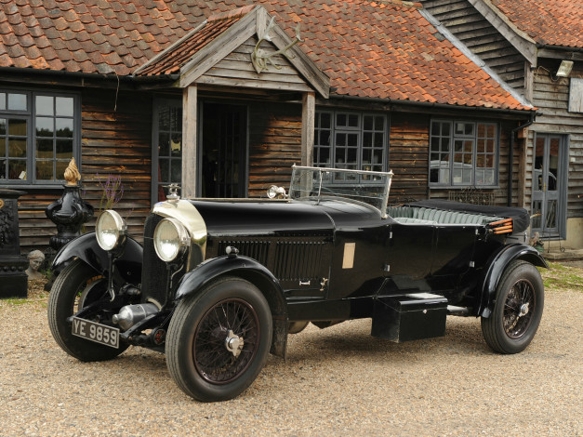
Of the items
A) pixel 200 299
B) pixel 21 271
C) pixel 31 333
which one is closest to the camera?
pixel 200 299

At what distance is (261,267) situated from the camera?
462 centimetres

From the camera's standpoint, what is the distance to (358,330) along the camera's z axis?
6.71m

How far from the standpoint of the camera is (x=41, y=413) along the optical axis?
4.17 meters

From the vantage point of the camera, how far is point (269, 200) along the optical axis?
216 inches

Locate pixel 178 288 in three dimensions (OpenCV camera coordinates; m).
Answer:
(-0.66, 0.41, 4.33)

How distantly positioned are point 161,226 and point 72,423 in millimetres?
1354

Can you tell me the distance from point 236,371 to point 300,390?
0.49 m

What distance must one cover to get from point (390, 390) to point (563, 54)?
34.9 feet

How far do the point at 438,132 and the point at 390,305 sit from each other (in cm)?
846

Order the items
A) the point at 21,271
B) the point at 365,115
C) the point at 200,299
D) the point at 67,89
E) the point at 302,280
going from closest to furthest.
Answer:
the point at 200,299 → the point at 302,280 → the point at 21,271 → the point at 67,89 → the point at 365,115

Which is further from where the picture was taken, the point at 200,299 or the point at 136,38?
the point at 136,38

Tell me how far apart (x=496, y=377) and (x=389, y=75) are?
822 cm

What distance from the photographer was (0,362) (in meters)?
5.26

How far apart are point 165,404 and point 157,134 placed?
682cm

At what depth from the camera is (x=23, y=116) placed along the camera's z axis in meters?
9.75

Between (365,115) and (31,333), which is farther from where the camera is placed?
(365,115)

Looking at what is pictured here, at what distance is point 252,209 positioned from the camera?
5.02 m

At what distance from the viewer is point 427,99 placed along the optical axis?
1238cm

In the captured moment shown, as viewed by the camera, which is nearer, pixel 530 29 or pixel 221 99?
pixel 221 99

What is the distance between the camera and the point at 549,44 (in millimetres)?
13195

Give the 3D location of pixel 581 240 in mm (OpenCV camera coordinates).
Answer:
(5801, 437, 14766)

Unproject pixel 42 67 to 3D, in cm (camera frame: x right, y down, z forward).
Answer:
(-316, -192, 937)
